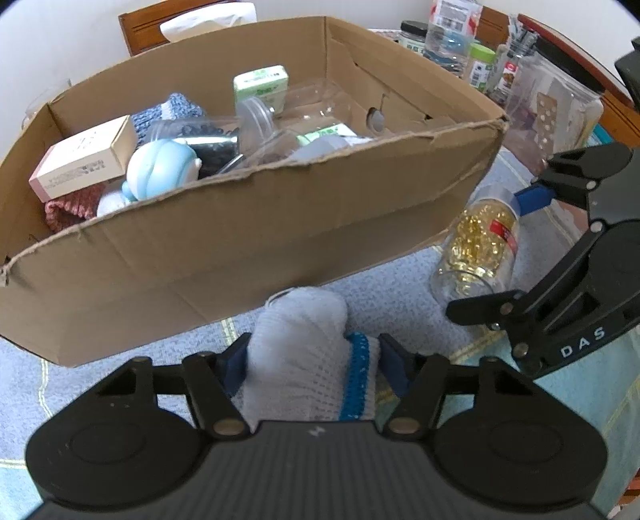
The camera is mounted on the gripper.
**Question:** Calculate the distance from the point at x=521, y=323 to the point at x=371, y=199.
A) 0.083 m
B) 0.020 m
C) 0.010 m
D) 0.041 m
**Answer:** A)

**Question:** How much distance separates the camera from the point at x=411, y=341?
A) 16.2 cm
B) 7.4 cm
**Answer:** A)

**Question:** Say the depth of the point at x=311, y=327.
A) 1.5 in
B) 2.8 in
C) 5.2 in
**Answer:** C)

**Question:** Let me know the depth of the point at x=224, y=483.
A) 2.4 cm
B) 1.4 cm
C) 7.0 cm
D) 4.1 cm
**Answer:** D)

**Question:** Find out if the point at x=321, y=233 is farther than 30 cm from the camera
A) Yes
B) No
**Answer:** B)

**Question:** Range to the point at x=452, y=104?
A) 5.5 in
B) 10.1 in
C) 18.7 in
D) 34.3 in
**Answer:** A)

